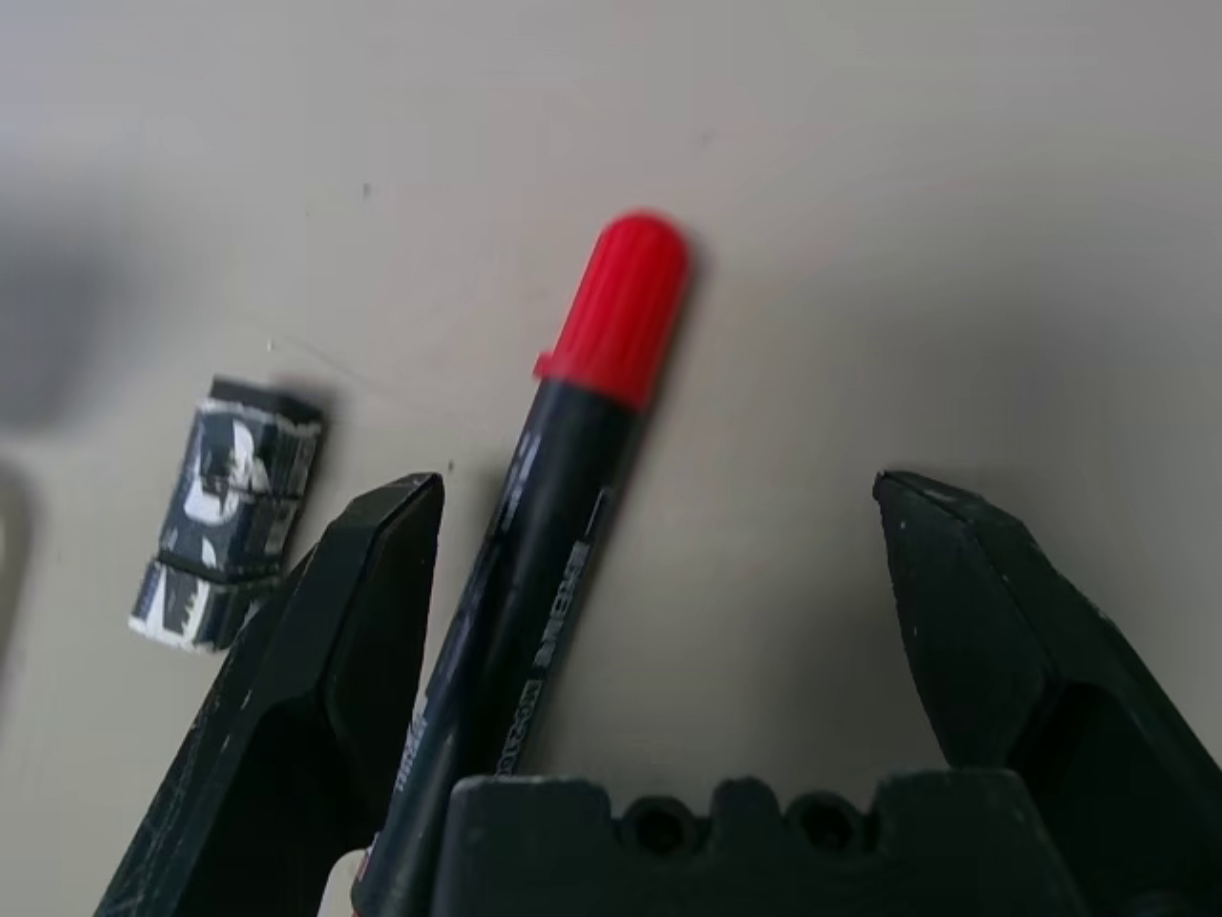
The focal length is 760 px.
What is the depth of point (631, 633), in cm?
12.3
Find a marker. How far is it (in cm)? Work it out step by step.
Position in the image: (478, 707)
Endpoints: (478, 555), (579, 591)
Size in pixels = √((579 - 478)² + (591 - 555)²) = 107 px
True size ≈ 1.7 cm
Depth = focal length · true size / size in pixels = 760 · 1.7 / 107 = 12.1 cm
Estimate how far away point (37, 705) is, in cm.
13.9
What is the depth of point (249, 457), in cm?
12.6
